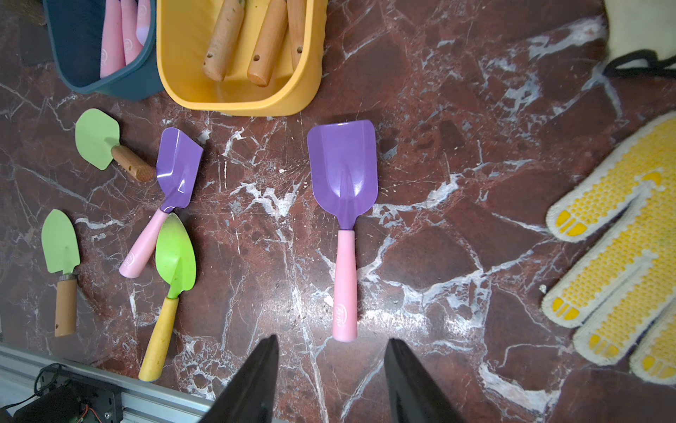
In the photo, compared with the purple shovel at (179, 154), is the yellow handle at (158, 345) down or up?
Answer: down
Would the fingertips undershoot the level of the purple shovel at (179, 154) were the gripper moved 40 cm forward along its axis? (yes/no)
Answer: No
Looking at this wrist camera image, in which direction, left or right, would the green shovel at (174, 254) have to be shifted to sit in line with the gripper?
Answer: right
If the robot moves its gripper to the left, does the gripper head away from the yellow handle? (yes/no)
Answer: No
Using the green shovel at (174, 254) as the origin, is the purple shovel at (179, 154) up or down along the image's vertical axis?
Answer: up
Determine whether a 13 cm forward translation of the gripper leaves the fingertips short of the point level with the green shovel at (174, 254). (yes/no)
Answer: Yes
